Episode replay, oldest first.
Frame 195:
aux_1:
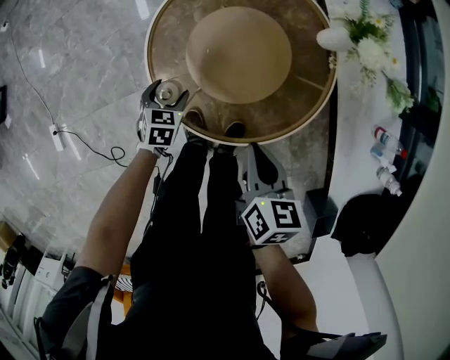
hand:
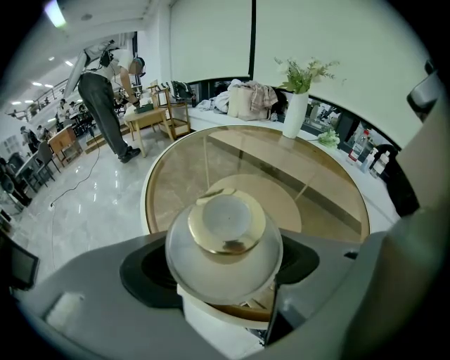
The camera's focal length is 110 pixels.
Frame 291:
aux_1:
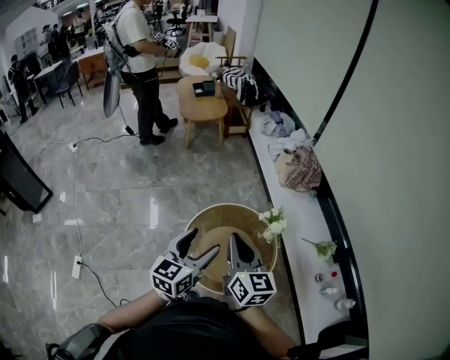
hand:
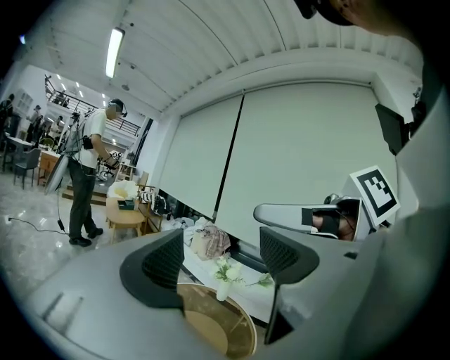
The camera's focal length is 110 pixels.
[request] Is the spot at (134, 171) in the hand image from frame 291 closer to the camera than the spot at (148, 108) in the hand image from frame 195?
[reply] No.
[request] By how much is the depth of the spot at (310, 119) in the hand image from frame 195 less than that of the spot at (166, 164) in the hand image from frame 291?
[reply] 146.8 centimetres.
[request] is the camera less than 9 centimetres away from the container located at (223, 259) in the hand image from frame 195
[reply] Yes.
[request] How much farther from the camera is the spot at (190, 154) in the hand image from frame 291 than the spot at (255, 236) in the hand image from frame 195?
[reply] 167.9 centimetres.
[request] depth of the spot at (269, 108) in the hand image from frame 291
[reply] 109.9 centimetres.
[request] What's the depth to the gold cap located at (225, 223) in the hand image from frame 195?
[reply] 7.0 centimetres.
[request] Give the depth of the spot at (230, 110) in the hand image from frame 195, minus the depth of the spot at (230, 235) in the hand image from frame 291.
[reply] -30.5 centimetres.
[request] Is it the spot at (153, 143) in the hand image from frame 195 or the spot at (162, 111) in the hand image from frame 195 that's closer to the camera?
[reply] The spot at (162, 111) in the hand image from frame 195.
